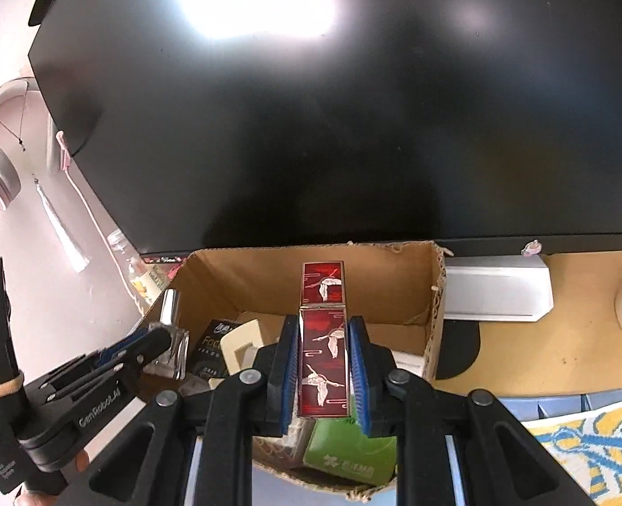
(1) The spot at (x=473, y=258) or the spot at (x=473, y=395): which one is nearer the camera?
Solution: The spot at (x=473, y=395).
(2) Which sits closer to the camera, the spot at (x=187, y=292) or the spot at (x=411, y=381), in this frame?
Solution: The spot at (x=411, y=381).
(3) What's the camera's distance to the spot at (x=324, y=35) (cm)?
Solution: About 10.8 centimeters.
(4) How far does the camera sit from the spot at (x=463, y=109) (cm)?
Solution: About 11.4 centimeters.
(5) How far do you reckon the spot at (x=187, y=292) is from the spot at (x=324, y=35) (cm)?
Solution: About 25.4 centimeters.
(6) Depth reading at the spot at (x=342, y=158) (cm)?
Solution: About 16.1 centimeters.
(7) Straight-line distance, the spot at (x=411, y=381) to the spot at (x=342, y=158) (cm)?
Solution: About 13.1 centimeters.
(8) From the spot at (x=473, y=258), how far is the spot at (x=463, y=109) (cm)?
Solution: About 13.6 centimeters.
